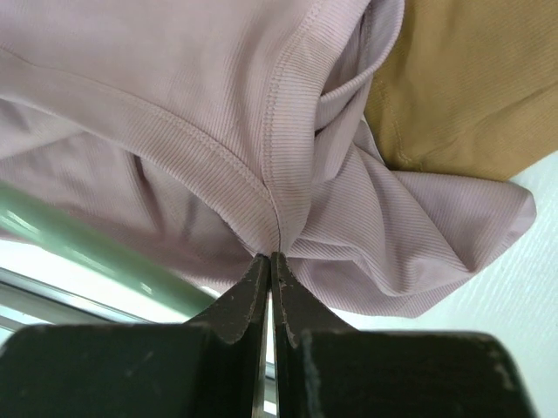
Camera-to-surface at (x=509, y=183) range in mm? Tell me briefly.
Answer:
The camera is 160 mm from the surface at (x=509, y=183).
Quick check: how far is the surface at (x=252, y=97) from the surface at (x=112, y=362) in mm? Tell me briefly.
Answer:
Best guess: 125 mm.
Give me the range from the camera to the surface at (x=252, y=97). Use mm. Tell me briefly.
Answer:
Somewhere near 140 mm.
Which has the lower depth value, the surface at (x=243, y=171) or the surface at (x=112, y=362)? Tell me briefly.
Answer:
I'd say the surface at (x=112, y=362).
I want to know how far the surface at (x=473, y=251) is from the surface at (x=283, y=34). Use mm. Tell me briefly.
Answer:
Close to 126 mm.
